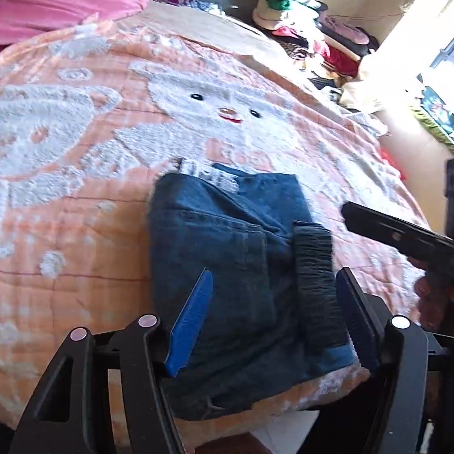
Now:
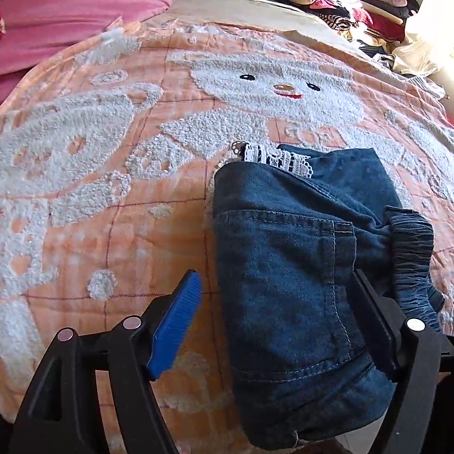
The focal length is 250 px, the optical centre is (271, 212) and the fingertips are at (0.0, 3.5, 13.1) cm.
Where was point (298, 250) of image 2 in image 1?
[214, 241]
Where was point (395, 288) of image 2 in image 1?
[298, 277]
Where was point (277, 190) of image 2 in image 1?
[203, 197]
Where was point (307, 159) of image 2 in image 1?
[235, 177]
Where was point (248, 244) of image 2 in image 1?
[173, 236]
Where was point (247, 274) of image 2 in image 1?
[171, 260]
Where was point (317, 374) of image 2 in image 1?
[227, 349]
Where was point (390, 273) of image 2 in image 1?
[293, 265]
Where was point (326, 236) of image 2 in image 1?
[238, 232]
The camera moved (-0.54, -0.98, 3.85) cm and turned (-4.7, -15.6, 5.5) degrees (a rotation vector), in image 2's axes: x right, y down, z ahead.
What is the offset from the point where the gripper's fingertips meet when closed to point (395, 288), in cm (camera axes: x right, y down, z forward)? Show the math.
In image 1: (298, 277)
Lens distortion: too large to triangulate
Depth: about 13.8 cm
Right of the camera: about 7.9 cm
Down from the camera: about 4.8 cm
From the fingertips = (right, down, depth) - fingertips = (7.9, 4.8, 13.8) - (0.0, 3.5, 13.1) = (7.9, 1.3, 0.7) cm
Between the fingers? no
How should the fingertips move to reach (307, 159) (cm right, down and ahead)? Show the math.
In image 1: (235, 177)
Lens distortion: too large to triangulate
Depth: about 21.0 cm
Right of the camera: about 3.1 cm
Down from the camera: about -4.6 cm
From the fingertips = (right, down, depth) - fingertips = (3.1, -4.6, 21.0) - (0.0, 3.5, 13.1) = (3.1, -8.1, 7.9) cm
Between the fingers? no
